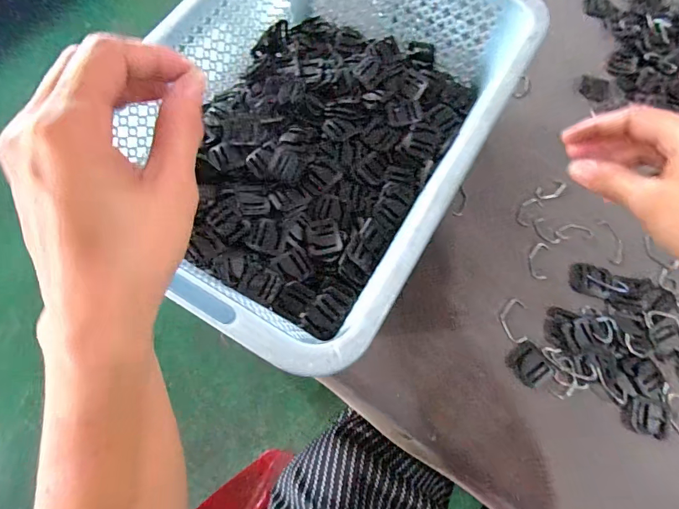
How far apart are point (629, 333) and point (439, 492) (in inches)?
9.70

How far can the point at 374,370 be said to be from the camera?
14.60 inches

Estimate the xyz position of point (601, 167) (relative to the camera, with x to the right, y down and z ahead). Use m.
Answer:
(0.164, -0.055, 0.250)

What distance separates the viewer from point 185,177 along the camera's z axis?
0.567ft

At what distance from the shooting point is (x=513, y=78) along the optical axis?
0.33 m

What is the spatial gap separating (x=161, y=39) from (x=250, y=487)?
0.65 metres

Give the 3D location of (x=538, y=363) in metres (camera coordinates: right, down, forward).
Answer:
(0.179, 0.098, 0.360)

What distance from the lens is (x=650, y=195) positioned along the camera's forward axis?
0.726 ft

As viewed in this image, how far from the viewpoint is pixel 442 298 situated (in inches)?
15.14

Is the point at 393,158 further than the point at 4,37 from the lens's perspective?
No

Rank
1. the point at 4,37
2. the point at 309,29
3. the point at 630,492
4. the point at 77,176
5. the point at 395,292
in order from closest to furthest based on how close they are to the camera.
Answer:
the point at 77,176 → the point at 395,292 → the point at 630,492 → the point at 309,29 → the point at 4,37

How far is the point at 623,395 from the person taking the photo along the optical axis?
13.62 inches

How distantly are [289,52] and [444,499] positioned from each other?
0.51 m

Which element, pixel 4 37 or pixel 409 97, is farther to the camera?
pixel 4 37

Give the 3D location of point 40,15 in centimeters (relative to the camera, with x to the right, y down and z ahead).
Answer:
(-118.8, -94.8, 158.7)

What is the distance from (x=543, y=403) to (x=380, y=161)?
0.27 metres

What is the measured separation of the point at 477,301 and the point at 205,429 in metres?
0.77

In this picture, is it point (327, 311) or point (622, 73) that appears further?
point (622, 73)

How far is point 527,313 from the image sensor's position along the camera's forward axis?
0.38 metres

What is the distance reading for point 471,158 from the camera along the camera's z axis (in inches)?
11.91

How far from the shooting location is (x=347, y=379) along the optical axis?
0.37 metres

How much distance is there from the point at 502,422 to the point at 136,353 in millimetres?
307

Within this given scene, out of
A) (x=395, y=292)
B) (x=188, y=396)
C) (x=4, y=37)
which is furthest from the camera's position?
(x=4, y=37)
